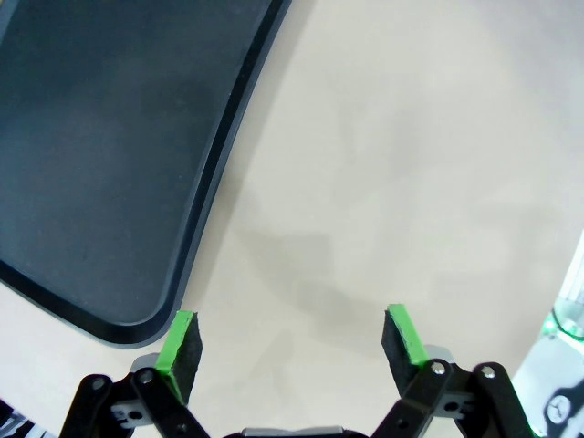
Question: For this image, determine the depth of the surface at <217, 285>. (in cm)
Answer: 21.9

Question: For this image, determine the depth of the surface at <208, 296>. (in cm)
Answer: 22.1

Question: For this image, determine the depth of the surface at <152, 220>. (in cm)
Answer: 20.8

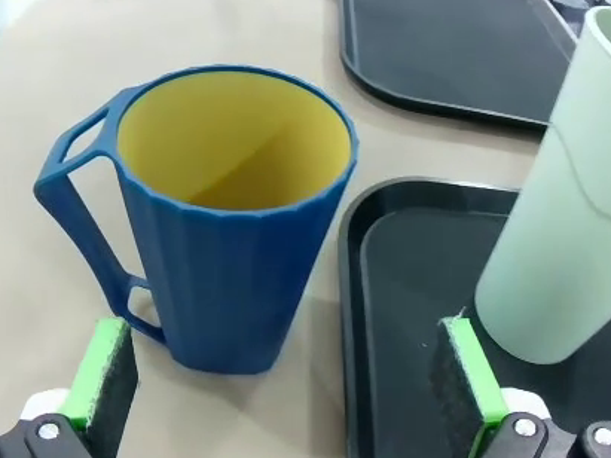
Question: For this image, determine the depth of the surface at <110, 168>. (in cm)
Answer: 31.2

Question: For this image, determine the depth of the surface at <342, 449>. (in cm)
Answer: 21.7

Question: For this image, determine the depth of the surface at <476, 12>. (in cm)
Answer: 54.6

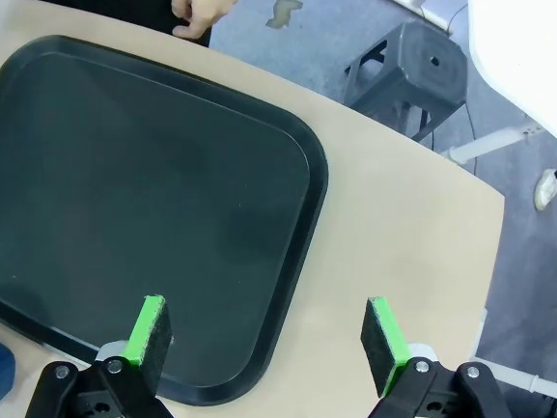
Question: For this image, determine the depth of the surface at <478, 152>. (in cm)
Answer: 77.7

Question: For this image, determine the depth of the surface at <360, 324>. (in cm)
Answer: 31.0

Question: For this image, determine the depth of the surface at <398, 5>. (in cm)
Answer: 138.0

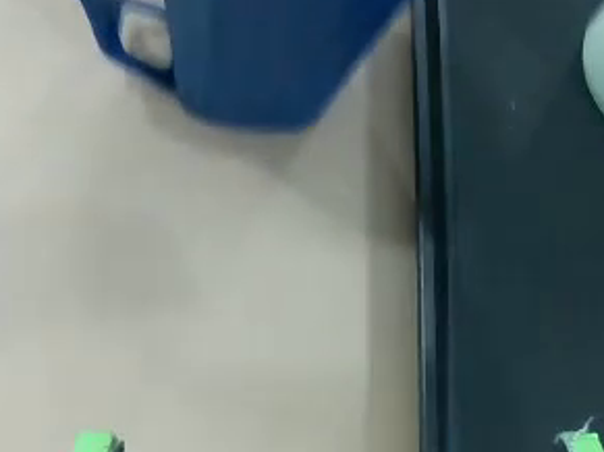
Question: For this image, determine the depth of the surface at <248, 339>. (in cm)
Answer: 23.0

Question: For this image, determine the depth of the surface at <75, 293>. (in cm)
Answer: 22.4

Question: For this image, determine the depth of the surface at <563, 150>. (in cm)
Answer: 26.8

